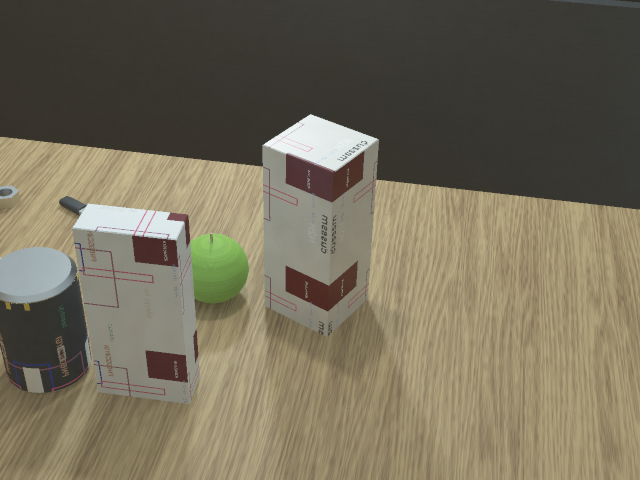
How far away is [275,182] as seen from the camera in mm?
819

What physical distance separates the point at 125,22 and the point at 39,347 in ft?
2.180

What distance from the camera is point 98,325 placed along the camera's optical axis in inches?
30.18

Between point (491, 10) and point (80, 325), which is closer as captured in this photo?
point (80, 325)

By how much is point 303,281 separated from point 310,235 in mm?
56

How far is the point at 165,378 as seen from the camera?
2.595 feet

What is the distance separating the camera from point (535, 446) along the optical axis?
2.548 feet

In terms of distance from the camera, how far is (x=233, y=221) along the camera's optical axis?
3.378 ft

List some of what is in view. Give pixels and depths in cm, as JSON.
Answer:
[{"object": "plug", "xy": [72, 205], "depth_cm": 103.2}, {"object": "can", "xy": [42, 320], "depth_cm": 76.1}]

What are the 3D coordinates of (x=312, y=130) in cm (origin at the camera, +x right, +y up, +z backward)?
(-0.7, 9.7, -82.8)

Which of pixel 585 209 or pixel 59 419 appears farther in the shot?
pixel 585 209

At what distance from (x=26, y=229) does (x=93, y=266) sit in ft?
1.028

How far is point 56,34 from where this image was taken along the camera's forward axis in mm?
1339

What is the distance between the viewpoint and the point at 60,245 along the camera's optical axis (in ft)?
3.236

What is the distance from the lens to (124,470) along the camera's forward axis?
0.746m

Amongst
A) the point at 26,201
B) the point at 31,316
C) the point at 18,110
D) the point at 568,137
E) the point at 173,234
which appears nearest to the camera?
the point at 173,234

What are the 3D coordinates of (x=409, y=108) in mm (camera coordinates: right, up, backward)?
(126, 185, -1309)

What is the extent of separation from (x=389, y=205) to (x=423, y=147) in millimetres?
302
